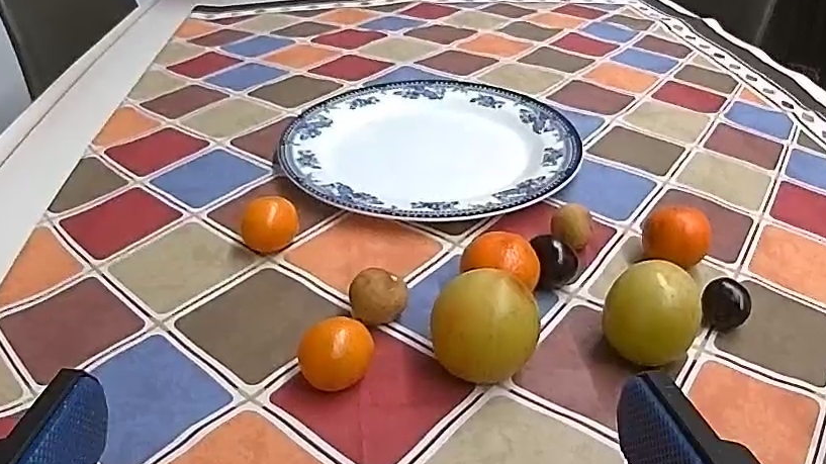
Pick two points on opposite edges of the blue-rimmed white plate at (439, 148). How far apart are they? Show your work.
True size ≈ 21.7 cm
Opposite edges: (278, 150), (581, 150)
Apparent size = 581 − 278 = 303 px
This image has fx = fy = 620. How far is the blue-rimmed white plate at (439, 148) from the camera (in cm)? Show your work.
Depth = focal length × true size ÷ apparent size = 620 × 21.7 ÷ 303 = 44.4 cm
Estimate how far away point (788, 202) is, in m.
0.375
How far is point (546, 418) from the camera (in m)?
0.246
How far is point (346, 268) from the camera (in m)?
0.343
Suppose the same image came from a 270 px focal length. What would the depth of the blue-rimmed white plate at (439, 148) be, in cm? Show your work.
Depth = focal length × true size ÷ apparent size = 270 × 21.7 ÷ 303 = 19.3 cm
